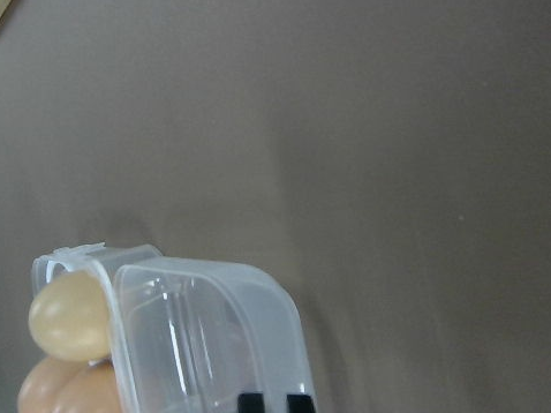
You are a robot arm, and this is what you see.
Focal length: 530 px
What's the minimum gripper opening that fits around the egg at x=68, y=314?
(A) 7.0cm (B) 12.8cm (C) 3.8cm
C
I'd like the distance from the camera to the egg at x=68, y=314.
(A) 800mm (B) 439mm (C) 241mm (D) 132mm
C
